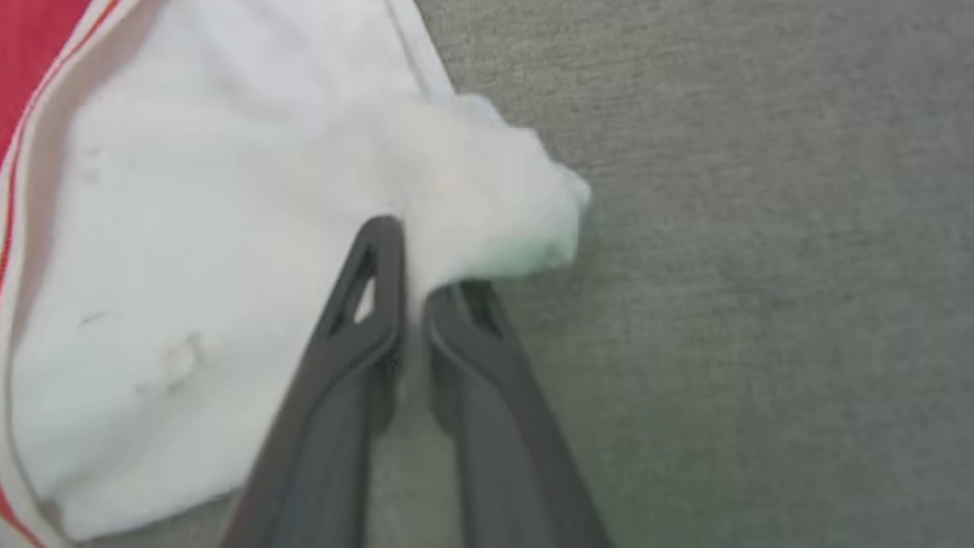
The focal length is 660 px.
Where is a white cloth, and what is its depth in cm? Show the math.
Pixel: (274, 124)
Endpoints: (11, 356), (441, 65)
Apparent span = √((441 - 11)² + (356 - 65)²) = 519 px
True span ≈ 11.4 cm
Depth = focal length · true span / apparent span = 660 · 11.4 / 519 = 14.5 cm
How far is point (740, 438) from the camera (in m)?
0.121
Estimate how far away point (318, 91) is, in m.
0.147
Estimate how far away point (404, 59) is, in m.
0.145
